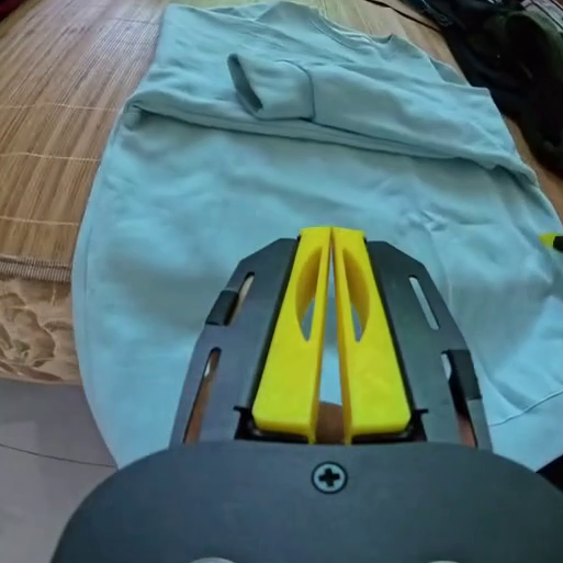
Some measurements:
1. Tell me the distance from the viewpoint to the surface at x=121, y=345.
271 mm
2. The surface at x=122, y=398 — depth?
256 mm
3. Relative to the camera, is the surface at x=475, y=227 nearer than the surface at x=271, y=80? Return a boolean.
false
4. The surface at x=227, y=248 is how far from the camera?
321 mm
